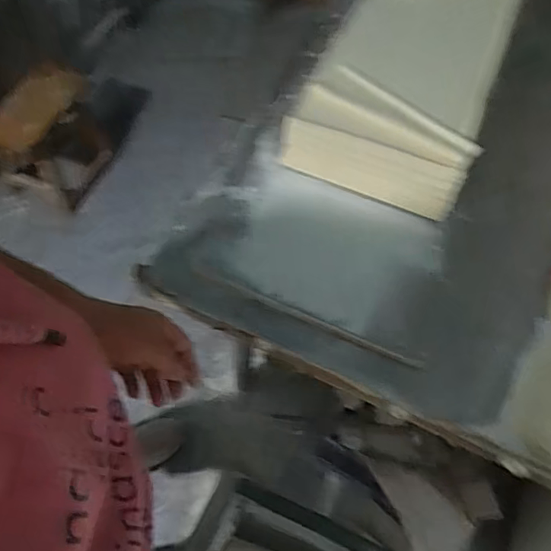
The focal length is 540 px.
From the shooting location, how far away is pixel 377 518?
50.44 inches

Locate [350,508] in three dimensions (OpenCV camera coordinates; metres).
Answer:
(0.182, 0.565, 1.302)

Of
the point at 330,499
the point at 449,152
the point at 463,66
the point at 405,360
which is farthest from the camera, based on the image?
the point at 330,499

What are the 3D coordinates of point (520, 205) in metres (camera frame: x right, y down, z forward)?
(0.382, -0.110, 0.841)

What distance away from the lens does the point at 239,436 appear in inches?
53.24

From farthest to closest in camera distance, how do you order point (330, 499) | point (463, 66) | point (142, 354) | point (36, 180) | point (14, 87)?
point (36, 180)
point (14, 87)
point (330, 499)
point (463, 66)
point (142, 354)

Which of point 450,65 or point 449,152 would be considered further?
point 450,65

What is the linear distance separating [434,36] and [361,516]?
106.9 centimetres

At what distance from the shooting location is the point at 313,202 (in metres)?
0.81

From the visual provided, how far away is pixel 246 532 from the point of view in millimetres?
1182

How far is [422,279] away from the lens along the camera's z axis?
29.64 inches

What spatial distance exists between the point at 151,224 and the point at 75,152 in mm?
381

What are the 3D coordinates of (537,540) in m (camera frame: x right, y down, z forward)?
(0.527, 0.533, 1.081)

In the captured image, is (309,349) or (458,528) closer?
(309,349)

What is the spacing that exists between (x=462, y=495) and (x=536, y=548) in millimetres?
193

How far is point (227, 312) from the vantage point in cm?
74.4

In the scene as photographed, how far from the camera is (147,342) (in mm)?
513

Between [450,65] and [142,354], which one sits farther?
[450,65]

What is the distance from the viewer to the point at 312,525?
908 mm

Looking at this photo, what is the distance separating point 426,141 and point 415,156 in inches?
1.10

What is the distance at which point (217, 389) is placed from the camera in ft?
4.67

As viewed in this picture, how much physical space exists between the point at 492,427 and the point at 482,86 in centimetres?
69.3

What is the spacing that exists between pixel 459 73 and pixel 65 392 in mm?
1015
